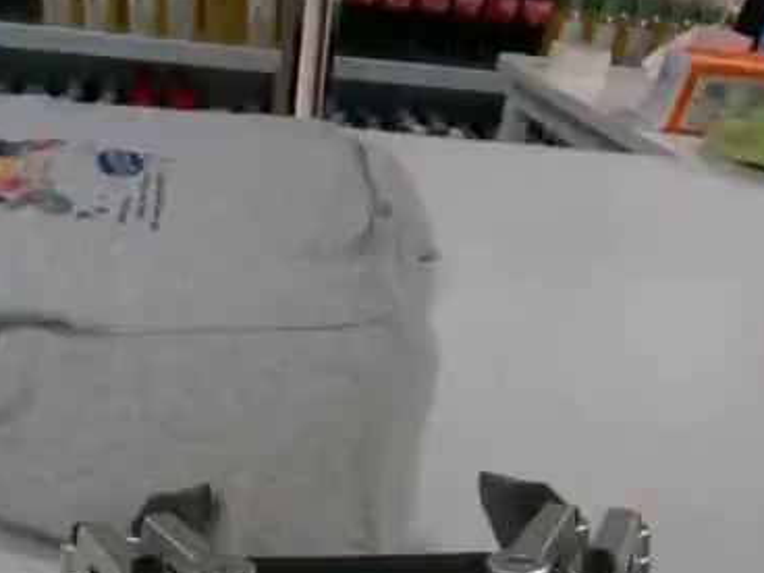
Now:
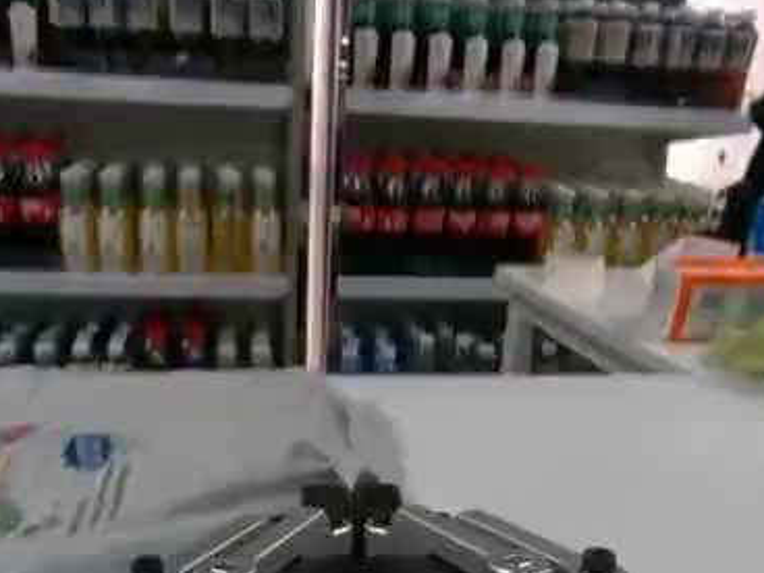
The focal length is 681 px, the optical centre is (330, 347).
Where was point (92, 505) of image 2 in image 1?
[135, 203]
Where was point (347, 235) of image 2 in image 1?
[348, 8]
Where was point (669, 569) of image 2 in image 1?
[653, 291]
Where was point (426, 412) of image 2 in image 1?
[437, 162]
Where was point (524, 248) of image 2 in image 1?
[529, 39]
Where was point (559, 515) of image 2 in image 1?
[560, 248]
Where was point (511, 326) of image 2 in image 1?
[506, 120]
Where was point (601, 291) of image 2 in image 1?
[603, 84]
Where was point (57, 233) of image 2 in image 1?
out of view
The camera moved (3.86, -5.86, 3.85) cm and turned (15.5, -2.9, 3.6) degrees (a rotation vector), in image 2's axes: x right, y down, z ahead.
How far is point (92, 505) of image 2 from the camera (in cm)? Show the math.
Match in image 1: (135, 203)
Lens distortion: small
With the camera's turn undone = (135, 203) rotated by (-15.5, 2.9, -3.6) degrees = (172, 401)
Shift in y = 401 - 505 = -104 px
Pixels from centre = 401 - 347 = 54 px
Depth = (focal length × move down - pixels from centre × move ahead) / shift = (681 × (-5.86) - 54 × 3.85) / (-104) = (-3990.66 - 207.9) / (-104) = -4198.56 / (-104) = 40.4 cm
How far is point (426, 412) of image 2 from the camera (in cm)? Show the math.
Match in image 1: (437, 162)
Lens distortion: small
With the camera's turn undone = (437, 162) rotated by (-15.5, 2.9, -3.6) degrees = (462, 343)
Shift in y = 343 - 412 = -69 px
Pixels from centre = 343 - 347 = -4 px
Depth = (focal length × move down - pixels from centre × move ahead) / shift = (681 × (-5.86) - (-4) × 3.85) / (-69) = (-3990.66 - (-15.4)) / (-69) = -3975.26 / (-69) = 57.6 cm
